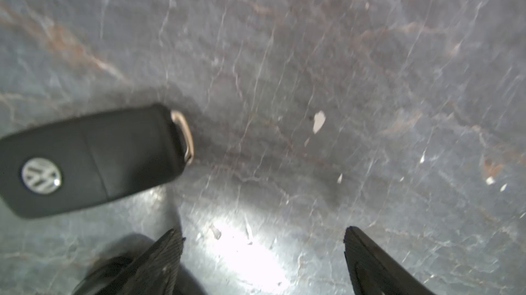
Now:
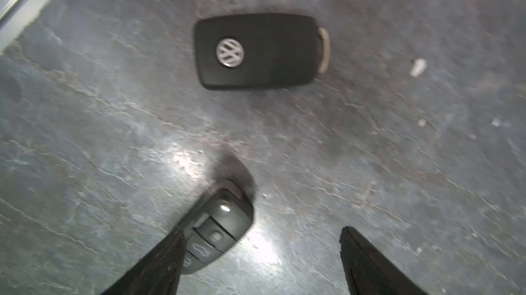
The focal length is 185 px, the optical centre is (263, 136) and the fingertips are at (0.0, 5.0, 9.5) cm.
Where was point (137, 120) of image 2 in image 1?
out of view
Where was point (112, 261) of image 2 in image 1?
out of view
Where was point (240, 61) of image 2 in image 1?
[59, 184]
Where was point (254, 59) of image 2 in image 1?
[78, 177]
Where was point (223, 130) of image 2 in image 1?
[94, 244]
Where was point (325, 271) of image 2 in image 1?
out of view
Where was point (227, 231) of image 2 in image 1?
out of view
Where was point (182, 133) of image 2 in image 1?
[37, 261]
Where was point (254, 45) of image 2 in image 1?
[72, 160]
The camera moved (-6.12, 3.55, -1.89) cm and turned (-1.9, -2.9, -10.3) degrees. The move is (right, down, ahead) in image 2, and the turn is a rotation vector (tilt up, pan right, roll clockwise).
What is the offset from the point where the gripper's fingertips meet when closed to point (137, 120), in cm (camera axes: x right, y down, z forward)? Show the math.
Match in image 1: out of view, so can't triangulate
Depth by eye ≈ 11.1 cm
Right of the camera = (x − centre x) × depth ÷ focal length = (137 − 263) × 11.1 ÷ 185 = -7.6 cm
Down from the camera = (y − centre y) × depth ÷ focal length = (120 − 136) × 11.1 ÷ 185 = -1.0 cm
From the fingertips = (right, down, depth) − fingertips = (-7.6, -1.0, 11.1) − (0.0, 5.0, 9.5) = (-7.6, -6.0, 1.6) cm
Would closing now pinch that exact spot? no
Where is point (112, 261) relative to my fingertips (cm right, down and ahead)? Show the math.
Match in image 1: out of view, so can't triangulate
Depth by eye ≈ 13.4 cm
Right of the camera ≈ -10.9 cm
Down from the camera ≈ 8.5 cm
From the fingertips = (right, down, depth) − fingertips = (-10.9, 8.5, 13.4) − (0.0, 5.0, 9.5) = (-10.9, 3.5, 3.9) cm
Would closing now pinch that exact spot? no
